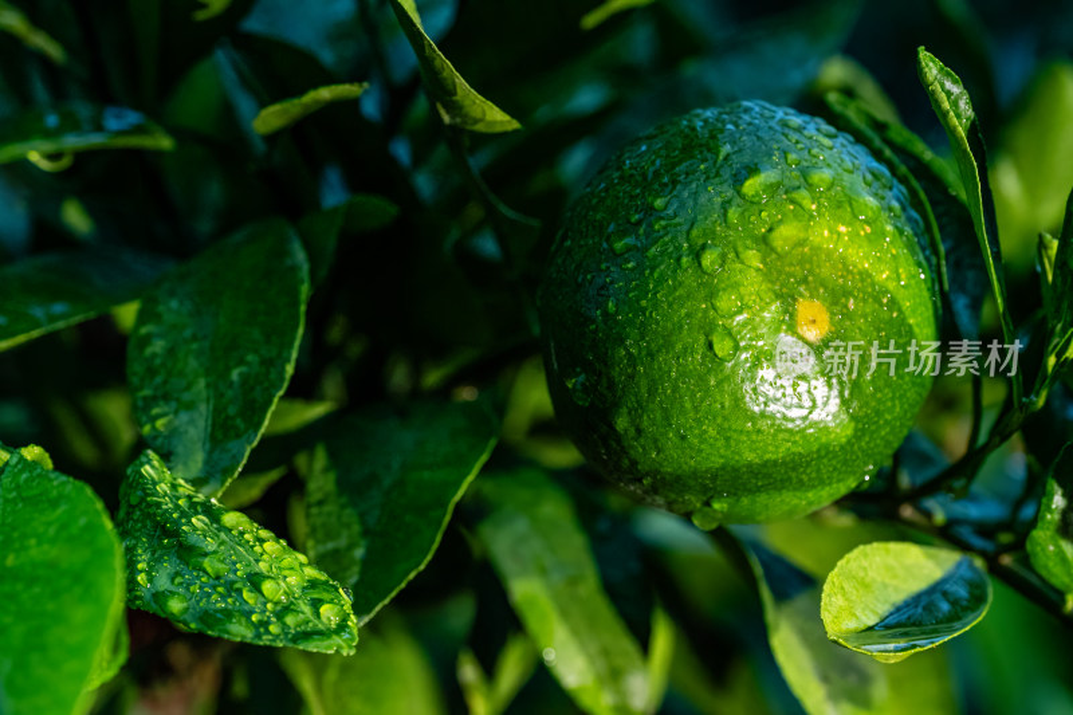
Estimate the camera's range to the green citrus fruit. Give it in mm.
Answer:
204 mm
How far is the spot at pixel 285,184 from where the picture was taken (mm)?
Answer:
266 mm
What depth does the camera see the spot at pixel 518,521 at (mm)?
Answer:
260 mm
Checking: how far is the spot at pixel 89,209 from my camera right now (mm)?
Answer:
285 mm
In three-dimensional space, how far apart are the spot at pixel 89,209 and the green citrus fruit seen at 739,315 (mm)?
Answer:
148 mm
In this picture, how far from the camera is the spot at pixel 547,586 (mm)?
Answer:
252 mm
